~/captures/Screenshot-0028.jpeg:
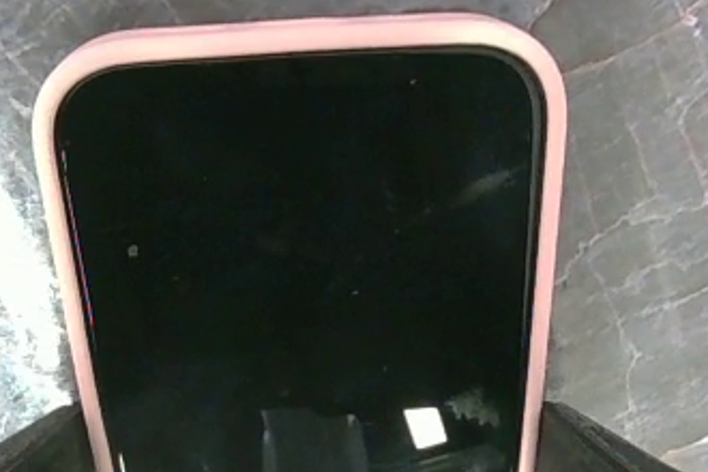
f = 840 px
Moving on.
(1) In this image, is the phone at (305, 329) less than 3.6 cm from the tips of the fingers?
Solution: yes
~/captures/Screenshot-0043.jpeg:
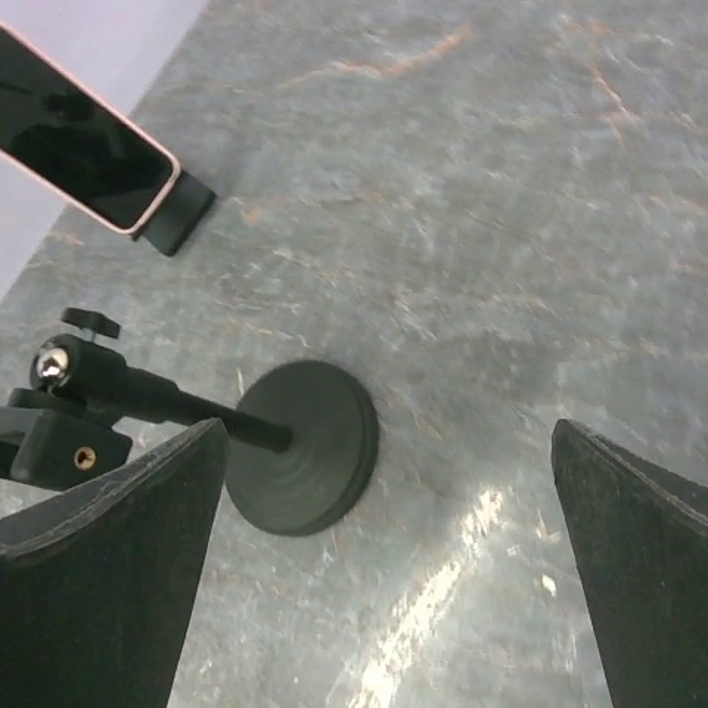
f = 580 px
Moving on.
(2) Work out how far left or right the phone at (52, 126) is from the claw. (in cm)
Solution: 24.1 to the left
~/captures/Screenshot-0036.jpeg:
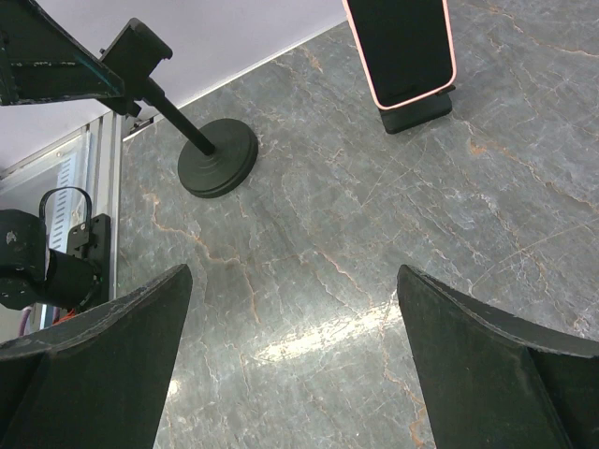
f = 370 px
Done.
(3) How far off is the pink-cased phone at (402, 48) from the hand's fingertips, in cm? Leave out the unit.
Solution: 25.3
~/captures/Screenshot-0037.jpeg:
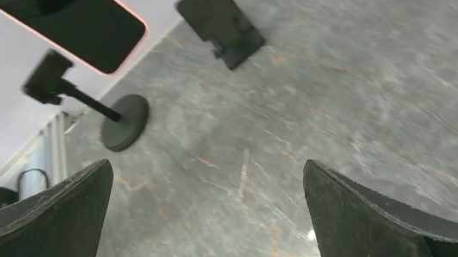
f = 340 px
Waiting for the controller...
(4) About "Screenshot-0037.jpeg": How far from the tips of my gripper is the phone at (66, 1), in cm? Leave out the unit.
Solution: 25.0
